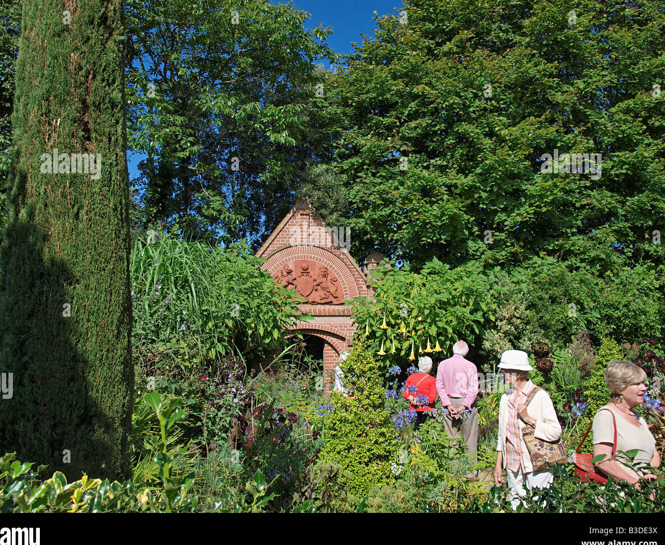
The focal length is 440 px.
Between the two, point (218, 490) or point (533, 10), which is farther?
point (533, 10)

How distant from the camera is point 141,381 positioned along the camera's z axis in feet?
16.6

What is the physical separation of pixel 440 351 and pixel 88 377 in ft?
22.4

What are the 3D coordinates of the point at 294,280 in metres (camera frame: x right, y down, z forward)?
(-0.95, 0.21, 11.04)

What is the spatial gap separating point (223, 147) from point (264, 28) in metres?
4.03

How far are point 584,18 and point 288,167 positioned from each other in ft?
28.2

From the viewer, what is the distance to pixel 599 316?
1001 cm

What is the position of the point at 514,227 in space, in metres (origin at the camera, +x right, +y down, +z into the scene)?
(4.77, -1.18, 11.75)

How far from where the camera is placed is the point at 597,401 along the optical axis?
736 cm

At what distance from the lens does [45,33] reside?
140 inches

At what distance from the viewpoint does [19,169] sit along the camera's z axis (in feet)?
11.5

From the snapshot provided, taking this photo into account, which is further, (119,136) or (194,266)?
(194,266)

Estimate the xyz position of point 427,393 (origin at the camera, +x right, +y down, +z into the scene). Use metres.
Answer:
(1.42, 1.81, 6.71)

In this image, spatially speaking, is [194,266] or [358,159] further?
[358,159]

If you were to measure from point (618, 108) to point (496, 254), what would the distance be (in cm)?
489

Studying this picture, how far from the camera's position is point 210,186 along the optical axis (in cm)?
1401

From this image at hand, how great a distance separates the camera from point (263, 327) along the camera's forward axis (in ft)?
23.4

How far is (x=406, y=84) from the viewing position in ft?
41.9

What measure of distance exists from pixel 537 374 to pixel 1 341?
853 cm

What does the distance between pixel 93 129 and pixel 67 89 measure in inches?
14.5

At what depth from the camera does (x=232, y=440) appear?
5075mm

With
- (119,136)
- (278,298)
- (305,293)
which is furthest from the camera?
(305,293)

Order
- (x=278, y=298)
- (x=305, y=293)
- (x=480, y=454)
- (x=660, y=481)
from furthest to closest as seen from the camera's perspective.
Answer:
(x=305, y=293) → (x=278, y=298) → (x=480, y=454) → (x=660, y=481)
